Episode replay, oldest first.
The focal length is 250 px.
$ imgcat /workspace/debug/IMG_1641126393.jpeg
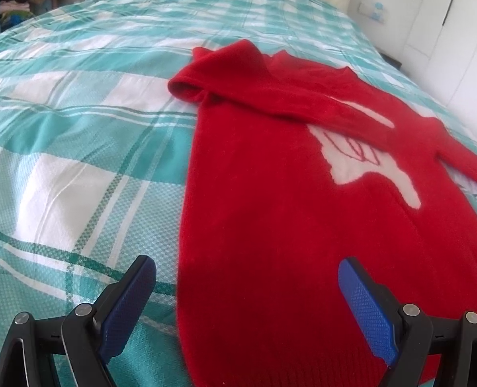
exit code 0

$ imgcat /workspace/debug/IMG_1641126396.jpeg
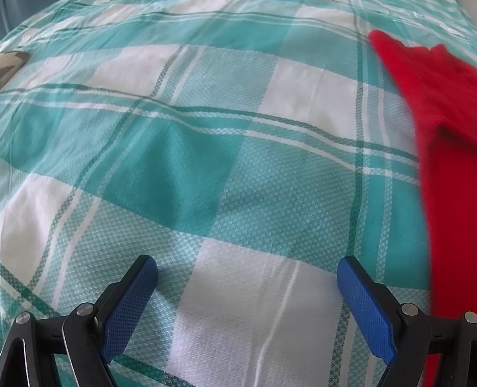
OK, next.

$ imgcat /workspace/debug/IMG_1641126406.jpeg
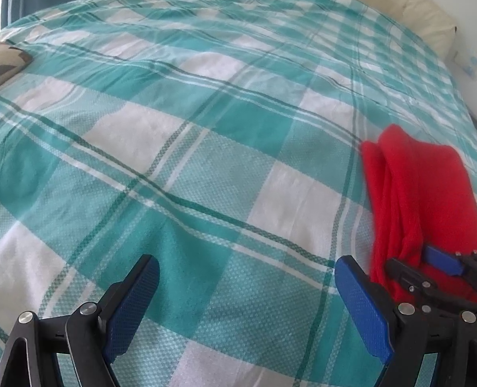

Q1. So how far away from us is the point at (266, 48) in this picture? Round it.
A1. about 16 inches

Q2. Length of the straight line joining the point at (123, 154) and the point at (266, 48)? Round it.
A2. about 14 inches

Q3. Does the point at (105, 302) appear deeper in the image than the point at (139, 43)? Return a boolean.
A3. false

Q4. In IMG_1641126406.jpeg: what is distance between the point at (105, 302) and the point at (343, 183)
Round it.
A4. about 9 inches

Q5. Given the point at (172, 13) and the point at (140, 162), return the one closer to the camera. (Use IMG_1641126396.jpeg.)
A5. the point at (140, 162)

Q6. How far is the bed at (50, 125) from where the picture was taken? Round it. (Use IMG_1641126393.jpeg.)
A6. about 7 inches

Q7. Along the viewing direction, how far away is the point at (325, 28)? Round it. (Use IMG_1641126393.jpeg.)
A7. about 39 inches

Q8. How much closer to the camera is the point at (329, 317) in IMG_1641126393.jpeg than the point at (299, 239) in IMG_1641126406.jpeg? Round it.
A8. 3 inches

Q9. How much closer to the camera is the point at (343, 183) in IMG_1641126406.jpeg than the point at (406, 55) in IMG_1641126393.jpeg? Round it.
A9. 47 inches

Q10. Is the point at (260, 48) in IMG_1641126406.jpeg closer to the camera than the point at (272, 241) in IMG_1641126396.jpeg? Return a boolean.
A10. false

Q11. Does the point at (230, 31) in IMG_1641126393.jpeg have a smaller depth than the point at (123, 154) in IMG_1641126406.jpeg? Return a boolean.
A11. false

